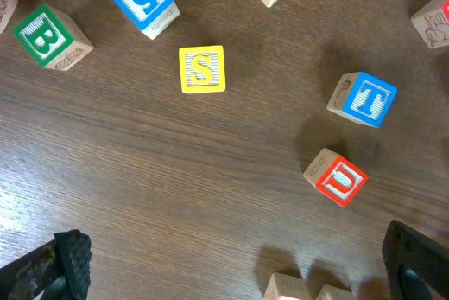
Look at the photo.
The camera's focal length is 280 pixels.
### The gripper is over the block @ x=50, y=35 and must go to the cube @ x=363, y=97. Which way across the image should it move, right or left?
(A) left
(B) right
B

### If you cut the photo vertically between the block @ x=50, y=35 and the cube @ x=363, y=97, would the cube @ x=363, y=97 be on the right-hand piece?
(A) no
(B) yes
B

